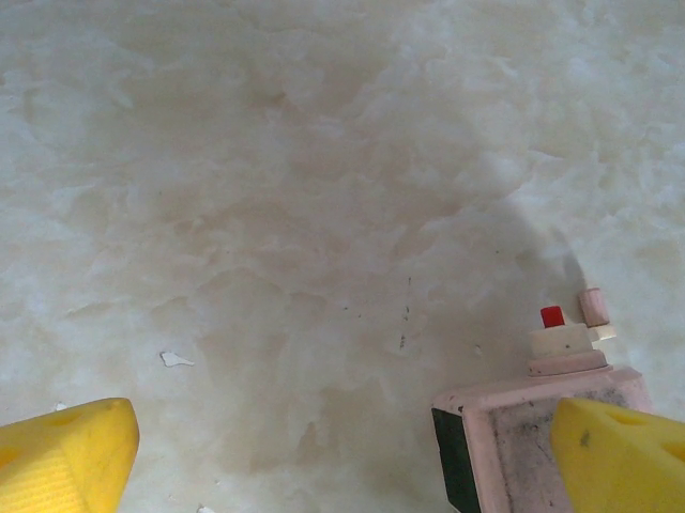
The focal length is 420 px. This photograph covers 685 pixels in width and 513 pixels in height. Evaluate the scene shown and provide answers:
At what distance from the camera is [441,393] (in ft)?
0.67

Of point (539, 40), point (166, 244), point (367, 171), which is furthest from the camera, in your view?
point (539, 40)

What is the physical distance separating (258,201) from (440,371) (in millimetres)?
131

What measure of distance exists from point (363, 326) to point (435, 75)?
161mm

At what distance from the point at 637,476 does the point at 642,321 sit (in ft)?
0.65

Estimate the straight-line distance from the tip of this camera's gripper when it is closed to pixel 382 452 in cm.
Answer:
12.3

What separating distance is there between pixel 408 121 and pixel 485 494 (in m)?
0.19

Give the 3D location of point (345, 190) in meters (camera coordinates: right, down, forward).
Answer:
(0.000, -0.036, 0.233)

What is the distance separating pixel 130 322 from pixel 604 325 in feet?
0.79

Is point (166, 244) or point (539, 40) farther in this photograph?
point (539, 40)

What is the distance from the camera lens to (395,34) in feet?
0.86

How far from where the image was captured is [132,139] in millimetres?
228

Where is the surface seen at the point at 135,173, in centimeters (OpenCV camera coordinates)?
(-11.3, -4.5, 22.4)

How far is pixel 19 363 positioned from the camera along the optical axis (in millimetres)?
195

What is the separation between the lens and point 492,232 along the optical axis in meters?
0.23

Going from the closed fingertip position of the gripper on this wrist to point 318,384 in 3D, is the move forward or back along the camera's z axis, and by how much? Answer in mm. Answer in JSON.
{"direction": "forward", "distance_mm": 112}

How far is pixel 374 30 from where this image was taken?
0.857 feet

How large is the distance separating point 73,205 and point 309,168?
12.6 centimetres

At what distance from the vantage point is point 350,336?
8.38 inches

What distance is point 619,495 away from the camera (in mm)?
73

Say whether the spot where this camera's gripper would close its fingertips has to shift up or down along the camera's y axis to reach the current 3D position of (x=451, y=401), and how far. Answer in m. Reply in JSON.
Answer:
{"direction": "down", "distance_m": 0.028}

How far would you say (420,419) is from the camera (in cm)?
20.6

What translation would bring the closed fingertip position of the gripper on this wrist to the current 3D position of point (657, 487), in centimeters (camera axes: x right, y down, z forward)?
(4.8, 0.0, -2.9)

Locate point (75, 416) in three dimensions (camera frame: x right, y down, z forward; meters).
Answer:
(-0.052, 0.031, 0.080)

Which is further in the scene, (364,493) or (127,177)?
(127,177)

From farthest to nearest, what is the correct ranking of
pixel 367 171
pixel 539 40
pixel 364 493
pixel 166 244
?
1. pixel 539 40
2. pixel 367 171
3. pixel 166 244
4. pixel 364 493
